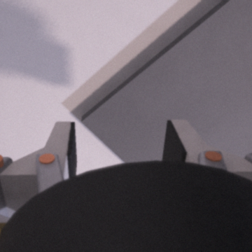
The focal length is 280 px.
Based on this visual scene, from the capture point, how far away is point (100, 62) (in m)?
0.139

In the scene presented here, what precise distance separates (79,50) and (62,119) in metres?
0.040

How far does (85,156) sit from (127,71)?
0.190 feet

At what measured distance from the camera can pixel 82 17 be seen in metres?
0.128

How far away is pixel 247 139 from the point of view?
0.162 m

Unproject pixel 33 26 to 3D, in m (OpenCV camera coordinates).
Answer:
(-0.043, -0.046, 0.128)

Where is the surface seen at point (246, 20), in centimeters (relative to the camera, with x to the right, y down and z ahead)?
(5.2, -4.6, 13.0)

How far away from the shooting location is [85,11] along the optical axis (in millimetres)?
127

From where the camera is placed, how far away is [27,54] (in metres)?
0.134

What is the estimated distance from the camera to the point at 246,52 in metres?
0.137

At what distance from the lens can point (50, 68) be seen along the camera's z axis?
0.138 m

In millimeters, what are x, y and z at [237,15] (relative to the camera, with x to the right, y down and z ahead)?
(47, -48, 129)

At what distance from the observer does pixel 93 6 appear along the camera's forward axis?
0.126 m

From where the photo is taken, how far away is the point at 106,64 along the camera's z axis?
0.140m
